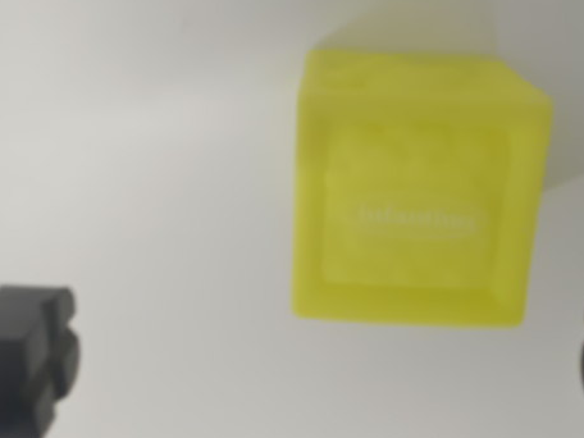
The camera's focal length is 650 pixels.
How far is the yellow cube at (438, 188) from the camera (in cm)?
13.5
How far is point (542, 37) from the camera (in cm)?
18.0
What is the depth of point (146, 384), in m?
0.21
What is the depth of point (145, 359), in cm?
21.2
